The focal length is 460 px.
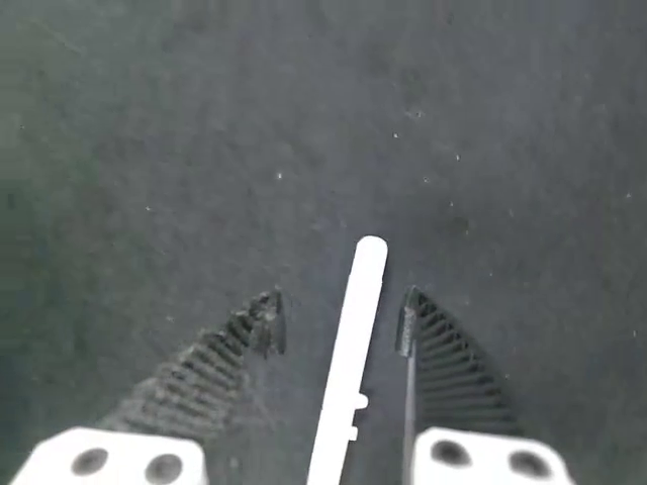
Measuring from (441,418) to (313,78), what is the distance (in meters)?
0.122

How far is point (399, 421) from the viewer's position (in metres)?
0.194

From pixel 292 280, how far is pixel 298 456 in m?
0.078

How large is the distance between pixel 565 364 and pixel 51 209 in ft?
0.693

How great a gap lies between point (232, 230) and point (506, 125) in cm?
10.9

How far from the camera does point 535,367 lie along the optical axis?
0.622 feet

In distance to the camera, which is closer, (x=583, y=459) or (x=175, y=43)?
(x=175, y=43)

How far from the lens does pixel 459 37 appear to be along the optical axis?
16.3 cm

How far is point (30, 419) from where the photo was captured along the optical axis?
190mm

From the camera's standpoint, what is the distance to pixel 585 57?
0.541ft

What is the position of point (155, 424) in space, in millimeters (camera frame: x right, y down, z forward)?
(-29, 34, 83)

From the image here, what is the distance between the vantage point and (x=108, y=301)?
18.0 centimetres

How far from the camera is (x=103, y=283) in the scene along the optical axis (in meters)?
0.178

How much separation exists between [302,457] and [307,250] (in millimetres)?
91

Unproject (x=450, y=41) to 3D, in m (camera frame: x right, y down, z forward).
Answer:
(0.047, -0.069, 0.163)

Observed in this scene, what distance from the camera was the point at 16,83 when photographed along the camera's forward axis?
0.533 ft

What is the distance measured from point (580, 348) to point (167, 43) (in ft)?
0.648

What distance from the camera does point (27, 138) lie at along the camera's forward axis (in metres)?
0.166

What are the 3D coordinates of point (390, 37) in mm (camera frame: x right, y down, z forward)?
(26, -70, 162)

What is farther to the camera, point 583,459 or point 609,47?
point 583,459
